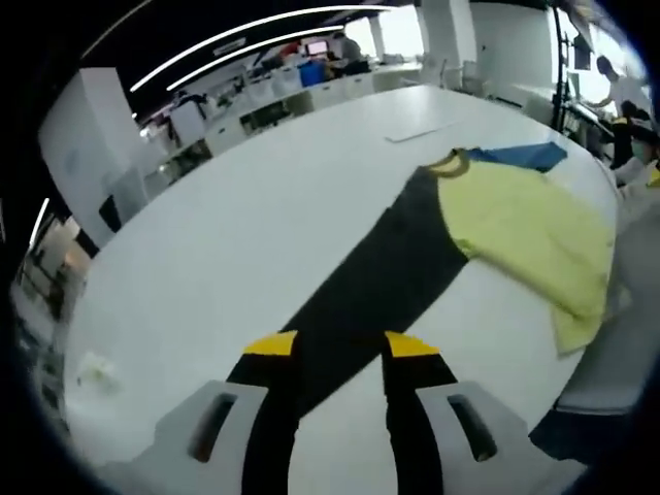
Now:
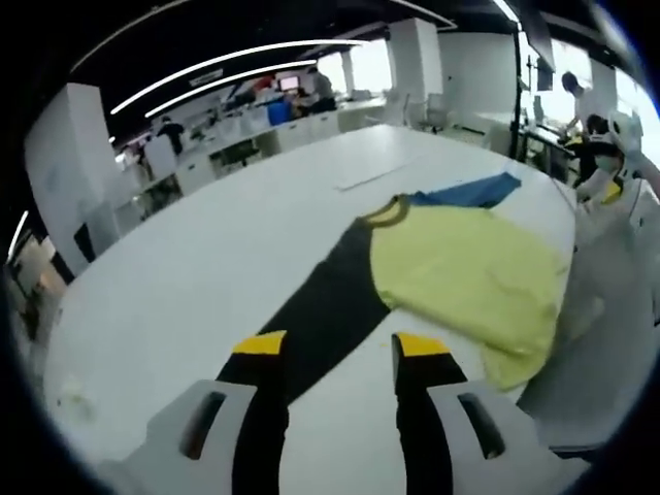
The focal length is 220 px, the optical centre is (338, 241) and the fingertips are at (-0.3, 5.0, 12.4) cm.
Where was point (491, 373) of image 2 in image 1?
[558, 333]
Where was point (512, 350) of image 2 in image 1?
[575, 312]
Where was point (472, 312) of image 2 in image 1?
[541, 269]
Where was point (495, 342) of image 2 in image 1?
[561, 302]
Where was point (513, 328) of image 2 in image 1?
[575, 291]
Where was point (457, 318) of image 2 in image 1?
[530, 273]
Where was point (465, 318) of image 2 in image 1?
[537, 274]
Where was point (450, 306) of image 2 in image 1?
[523, 261]
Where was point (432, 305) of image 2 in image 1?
[509, 258]
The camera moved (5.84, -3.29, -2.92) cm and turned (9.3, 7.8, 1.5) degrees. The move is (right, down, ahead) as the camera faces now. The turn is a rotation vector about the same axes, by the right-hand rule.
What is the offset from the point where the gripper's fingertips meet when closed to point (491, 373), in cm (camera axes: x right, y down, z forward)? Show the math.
In image 1: (558, 333)
Lens distortion: too large to triangulate
Depth by eye ≈ 18.0 cm
Right of the camera ≈ 18.5 cm
Down from the camera ≈ 15.9 cm
From the fingertips = (right, down, depth) - fingertips = (18.5, 15.9, 18.0) - (-0.3, 5.0, 12.4) = (18.8, 10.9, 5.6) cm
Would closing now pinch that exact spot? no
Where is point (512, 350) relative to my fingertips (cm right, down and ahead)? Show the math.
In image 1: (575, 312)
Lens distortion: too large to triangulate
Depth by eye ≈ 18.8 cm
Right of the camera ≈ 22.2 cm
Down from the camera ≈ 13.9 cm
From the fingertips = (right, down, depth) - fingertips = (22.2, 13.9, 18.8) - (-0.3, 5.0, 12.4) = (22.5, 8.9, 6.4) cm
Would closing now pinch that exact spot? no
